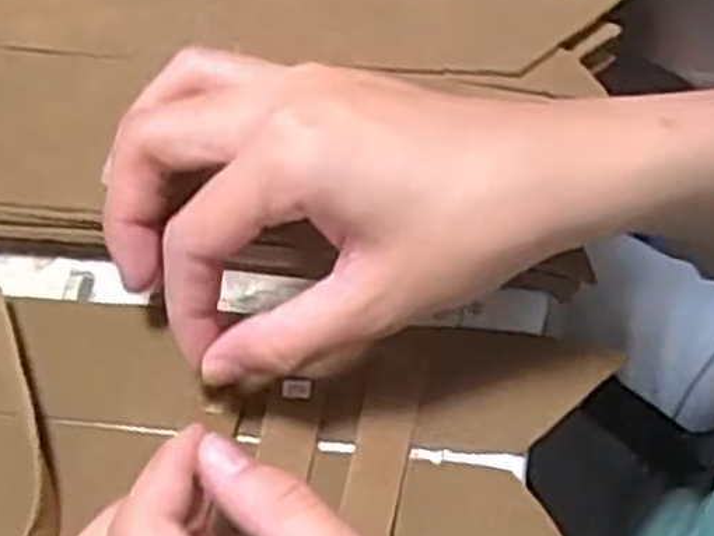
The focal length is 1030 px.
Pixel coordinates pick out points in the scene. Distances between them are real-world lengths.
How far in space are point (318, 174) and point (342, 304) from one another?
0.04 metres

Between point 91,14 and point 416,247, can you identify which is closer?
point 416,247

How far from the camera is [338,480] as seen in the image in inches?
11.86

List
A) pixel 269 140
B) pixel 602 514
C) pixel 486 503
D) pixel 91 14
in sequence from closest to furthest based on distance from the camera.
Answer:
pixel 269 140 < pixel 486 503 < pixel 91 14 < pixel 602 514

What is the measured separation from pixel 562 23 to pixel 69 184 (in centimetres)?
16.6

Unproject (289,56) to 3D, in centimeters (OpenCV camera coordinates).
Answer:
(-2.2, -6.8, 33.5)

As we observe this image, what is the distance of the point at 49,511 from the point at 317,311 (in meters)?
0.10

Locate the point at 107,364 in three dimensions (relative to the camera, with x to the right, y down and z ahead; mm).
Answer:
(-77, 30, 317)

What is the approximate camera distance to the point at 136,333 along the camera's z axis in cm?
31.9

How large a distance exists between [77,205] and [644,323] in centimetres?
30.5

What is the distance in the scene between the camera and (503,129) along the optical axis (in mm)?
266

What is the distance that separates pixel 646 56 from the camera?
2.040 feet

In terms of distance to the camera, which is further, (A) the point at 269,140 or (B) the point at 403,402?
(B) the point at 403,402

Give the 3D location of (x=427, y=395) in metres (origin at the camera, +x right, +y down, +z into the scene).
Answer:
(0.021, 0.039, 0.310)

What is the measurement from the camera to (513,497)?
0.984ft

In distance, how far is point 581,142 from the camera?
0.26 meters

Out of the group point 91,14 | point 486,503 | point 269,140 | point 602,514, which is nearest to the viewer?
point 269,140

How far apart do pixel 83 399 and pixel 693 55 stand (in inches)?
17.56

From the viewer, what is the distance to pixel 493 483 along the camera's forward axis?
0.30 meters

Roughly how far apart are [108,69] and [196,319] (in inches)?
3.87

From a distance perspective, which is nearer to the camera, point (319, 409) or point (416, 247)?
point (416, 247)

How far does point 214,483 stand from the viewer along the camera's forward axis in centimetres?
24.7

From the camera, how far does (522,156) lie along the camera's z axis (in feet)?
0.85
